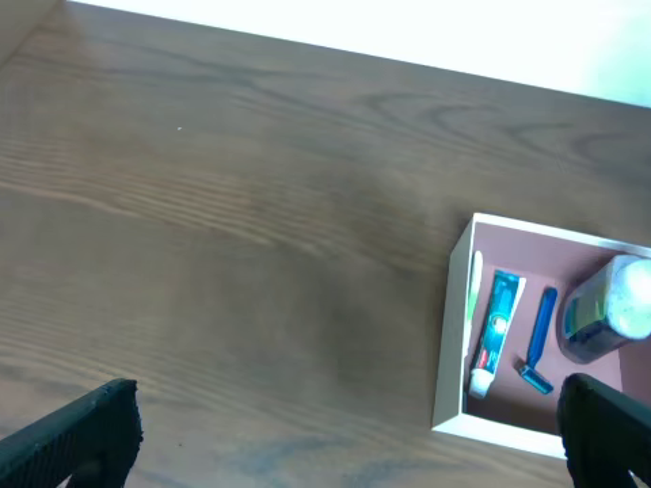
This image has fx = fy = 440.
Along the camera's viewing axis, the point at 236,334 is 0.452m out.
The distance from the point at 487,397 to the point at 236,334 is 0.256m.
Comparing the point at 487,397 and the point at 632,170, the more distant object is the point at 632,170.
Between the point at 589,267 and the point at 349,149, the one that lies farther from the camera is the point at 349,149.
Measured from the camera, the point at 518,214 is 0.530m away.
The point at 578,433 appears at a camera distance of 0.081m.
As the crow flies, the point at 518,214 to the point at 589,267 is 0.109m.
